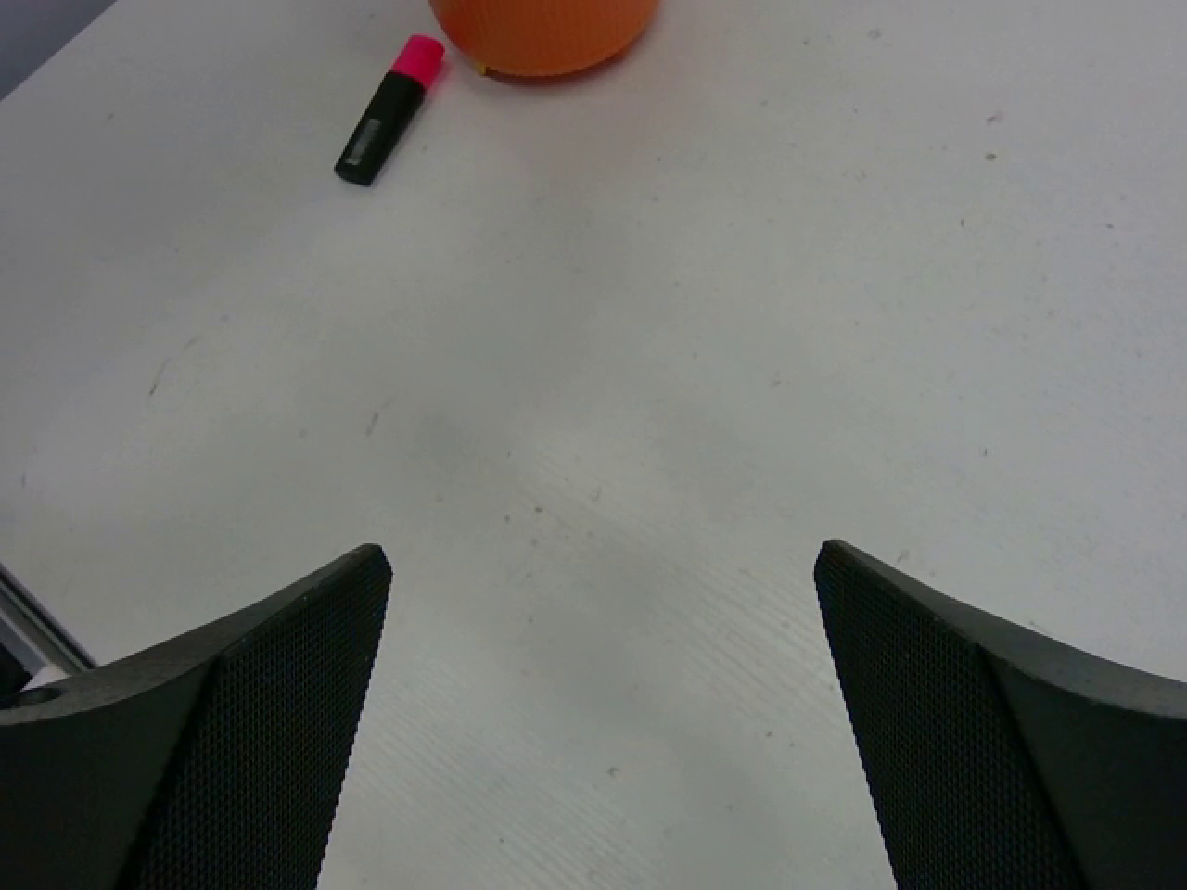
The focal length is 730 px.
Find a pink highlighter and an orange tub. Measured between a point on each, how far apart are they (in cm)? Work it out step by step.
Pink highlighter: at (397, 101), depth ~ 43.4 cm
Orange tub: at (522, 38), depth ~ 39.9 cm
Offset in the image plane ~ 8.1 cm
Depth offset = 43.4 - 39.9 = 3.5 cm
Distance = sqrt(offset in the image plane**2 + depth offset**2) = sqrt(8.1**2 + 3.5**2) = 8.8 cm
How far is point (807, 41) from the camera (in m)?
0.437
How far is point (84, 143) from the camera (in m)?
0.470
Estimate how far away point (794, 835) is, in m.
0.296
